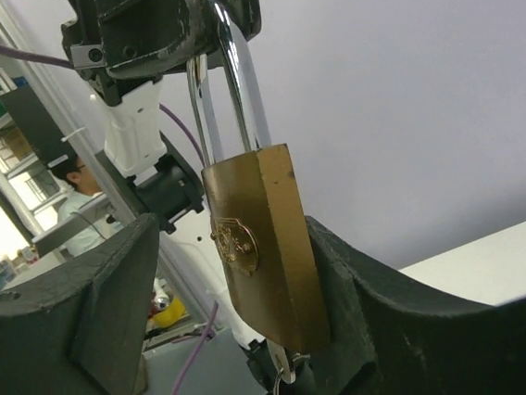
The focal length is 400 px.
**Question:** How far should the hand move laterally to line up with the lock at x=260, y=230, in cm? Answer in JSON. Positive means right.
**Answer:** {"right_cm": 1.0}

